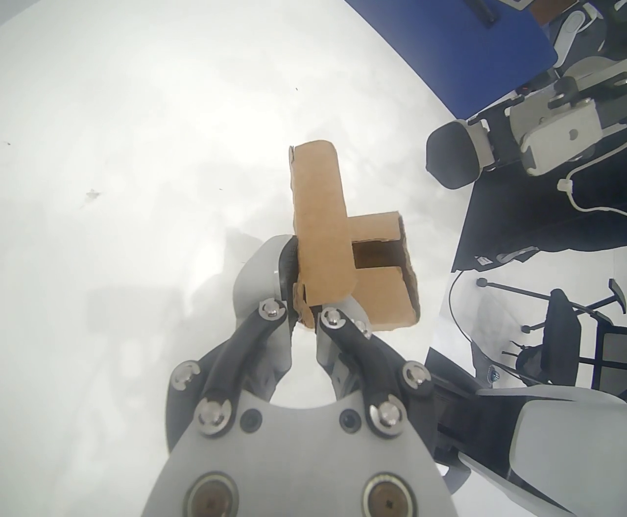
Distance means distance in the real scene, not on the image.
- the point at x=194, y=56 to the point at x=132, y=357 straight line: 31.1 centimetres
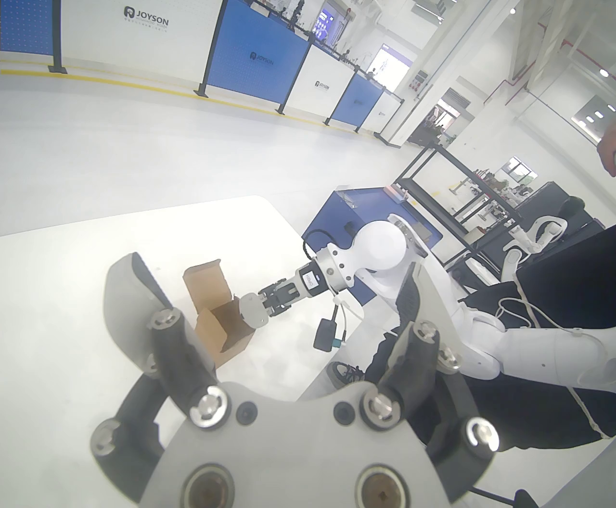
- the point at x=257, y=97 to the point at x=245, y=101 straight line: 19.7 centimetres
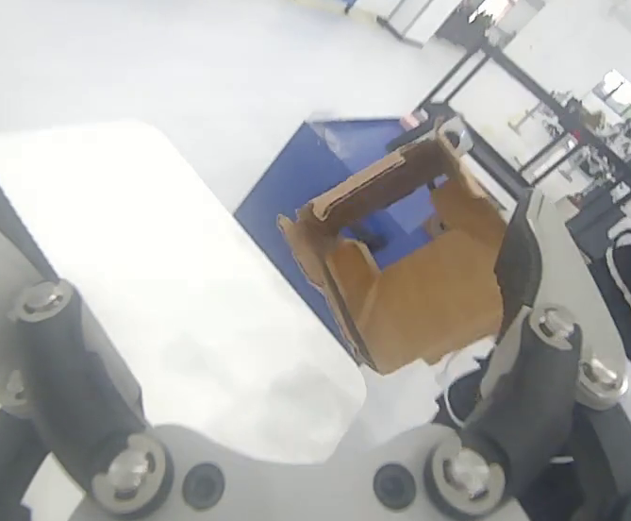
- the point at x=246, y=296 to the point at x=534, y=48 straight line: 703.7 centimetres
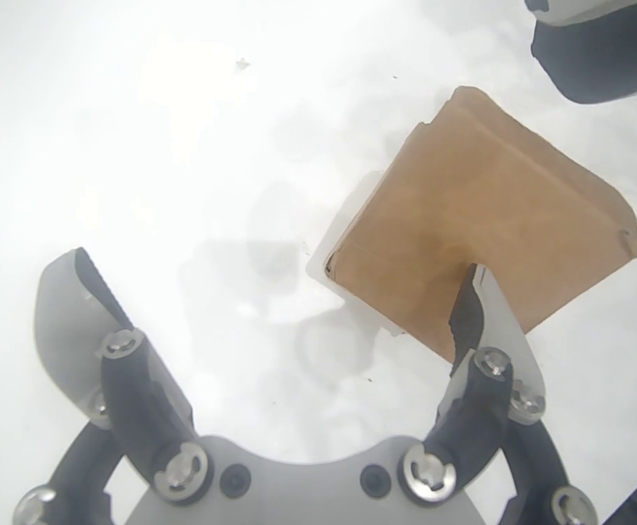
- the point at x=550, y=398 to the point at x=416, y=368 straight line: 9.6 centimetres
